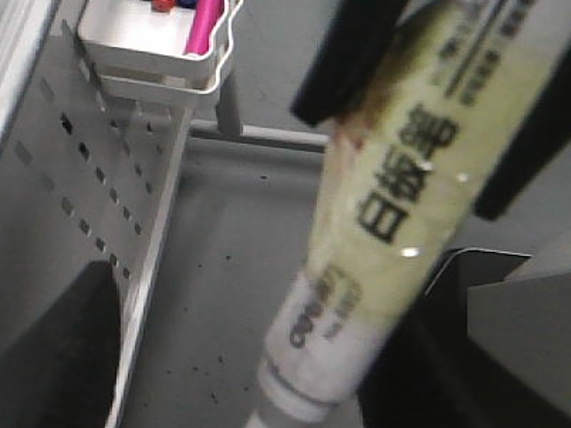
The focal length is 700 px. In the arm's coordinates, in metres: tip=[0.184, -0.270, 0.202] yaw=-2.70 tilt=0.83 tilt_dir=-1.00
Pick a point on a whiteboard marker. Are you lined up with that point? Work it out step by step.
Whiteboard marker: at (354, 313)
Going straight down, the gripper lands at: (247, 331)
Error right in the picture ≈ 0.019 m
Error up in the picture ≈ 0.001 m
Picture right, in the arm's axes = (cos(yaw), sin(yaw)) = (cos(-2.70), sin(-2.70)) = (-0.904, -0.427)
Picture up, in the arm's axes = (-sin(yaw), cos(yaw)) = (0.427, -0.904)
Move = error right × picture right + error up × picture up = 0.019 × (-0.904, -0.427) + 0.001 × (0.427, -0.904) = (-0.017, -0.009) m
Target = tip + move = (0.184, -0.270) + (-0.017, -0.009) = (0.167, -0.279) m
Length of the move = √((-0.017)² + (-0.009)²) = 0.019 m
Lined up (within 0.02 m)? 0.019 < 0.02, so yes
